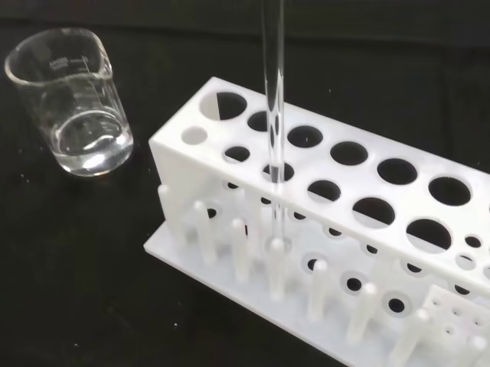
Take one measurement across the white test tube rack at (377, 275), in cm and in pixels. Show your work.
Physical span ≈ 13.1 cm
Opposite edges: (291, 332), (363, 131)
Apparent span = √((363 − 291)² + (332 − 131)²) = 214 px
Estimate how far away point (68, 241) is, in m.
0.35
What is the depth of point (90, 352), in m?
0.29
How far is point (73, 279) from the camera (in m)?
0.33
